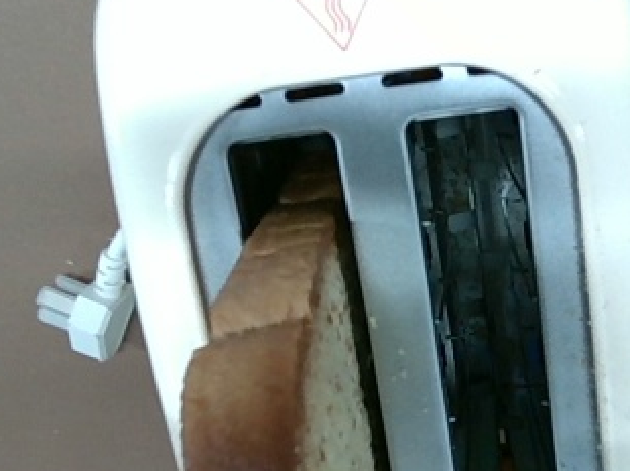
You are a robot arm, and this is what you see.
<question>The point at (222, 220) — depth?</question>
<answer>Approx. 189mm</answer>
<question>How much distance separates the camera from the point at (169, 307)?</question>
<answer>Approx. 192mm</answer>
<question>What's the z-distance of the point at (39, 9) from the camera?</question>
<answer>Approx. 344mm</answer>
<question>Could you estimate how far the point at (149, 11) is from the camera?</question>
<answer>Approx. 174mm</answer>
